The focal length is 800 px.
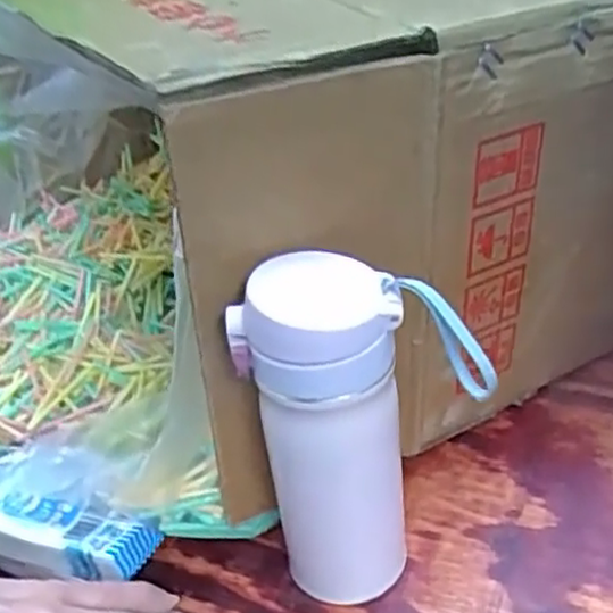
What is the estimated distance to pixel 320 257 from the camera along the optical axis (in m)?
0.38

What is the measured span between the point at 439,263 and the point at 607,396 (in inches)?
7.98

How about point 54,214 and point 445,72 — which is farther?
point 54,214

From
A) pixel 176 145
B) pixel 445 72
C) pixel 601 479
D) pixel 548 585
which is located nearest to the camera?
pixel 176 145

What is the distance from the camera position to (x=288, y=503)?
1.328ft

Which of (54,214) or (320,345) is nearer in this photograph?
(320,345)

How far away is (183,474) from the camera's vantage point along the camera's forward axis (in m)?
0.44

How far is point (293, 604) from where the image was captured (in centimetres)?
44.0

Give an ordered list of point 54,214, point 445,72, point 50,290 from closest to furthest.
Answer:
1. point 445,72
2. point 50,290
3. point 54,214

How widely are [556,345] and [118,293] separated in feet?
1.08

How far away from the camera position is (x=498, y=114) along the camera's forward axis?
0.40 meters

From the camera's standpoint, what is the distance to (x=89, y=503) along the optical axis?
0.45 meters

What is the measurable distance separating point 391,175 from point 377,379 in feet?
0.34

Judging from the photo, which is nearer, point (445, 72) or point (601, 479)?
point (445, 72)

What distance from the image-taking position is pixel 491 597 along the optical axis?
429 mm

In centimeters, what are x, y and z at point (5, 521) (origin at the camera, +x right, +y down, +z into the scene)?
(-16.7, 12.0, 45.0)

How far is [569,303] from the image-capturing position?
51.5cm

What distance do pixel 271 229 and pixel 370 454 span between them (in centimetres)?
11.6

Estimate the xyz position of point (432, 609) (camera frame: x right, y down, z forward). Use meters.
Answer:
(0.069, 0.166, 0.428)

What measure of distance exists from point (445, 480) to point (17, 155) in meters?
0.51

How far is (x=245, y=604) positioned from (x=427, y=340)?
18.1 cm

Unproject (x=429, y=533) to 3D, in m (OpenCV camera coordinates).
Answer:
(0.074, 0.136, 0.470)

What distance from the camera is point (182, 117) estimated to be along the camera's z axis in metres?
0.33
